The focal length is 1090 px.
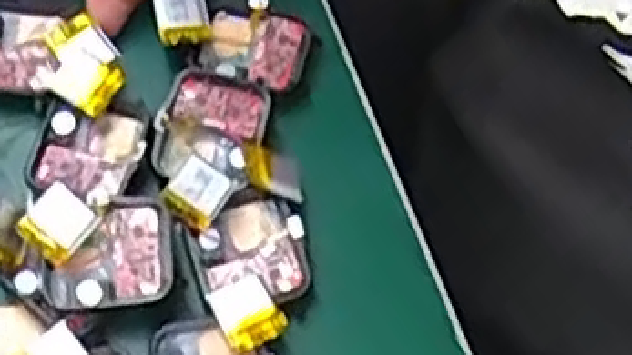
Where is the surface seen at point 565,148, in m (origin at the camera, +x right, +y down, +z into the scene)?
(0.077, -0.009, 0.346)

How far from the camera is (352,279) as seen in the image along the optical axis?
1.201 feet

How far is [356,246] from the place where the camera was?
1.209 ft

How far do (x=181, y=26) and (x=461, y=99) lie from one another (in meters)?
0.11

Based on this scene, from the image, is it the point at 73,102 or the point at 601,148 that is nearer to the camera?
the point at 601,148

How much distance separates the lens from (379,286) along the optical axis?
36.6 cm

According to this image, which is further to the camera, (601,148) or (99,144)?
(99,144)

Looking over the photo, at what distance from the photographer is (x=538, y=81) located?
357 millimetres

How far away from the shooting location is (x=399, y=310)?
1.196 ft

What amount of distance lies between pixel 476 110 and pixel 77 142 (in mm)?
142

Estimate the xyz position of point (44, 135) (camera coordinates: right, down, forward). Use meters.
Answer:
(-0.096, -0.015, 0.381)

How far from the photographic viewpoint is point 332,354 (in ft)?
1.17

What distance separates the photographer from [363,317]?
0.36 metres

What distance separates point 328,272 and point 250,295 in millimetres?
32

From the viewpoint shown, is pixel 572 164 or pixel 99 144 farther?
pixel 99 144

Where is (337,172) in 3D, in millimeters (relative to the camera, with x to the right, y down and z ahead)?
(7, -2, 377)

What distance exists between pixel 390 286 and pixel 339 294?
1.7cm

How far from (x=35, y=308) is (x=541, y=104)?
6.92 inches

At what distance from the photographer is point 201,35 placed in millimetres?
401

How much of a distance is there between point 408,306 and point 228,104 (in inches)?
3.77

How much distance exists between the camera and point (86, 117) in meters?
0.38
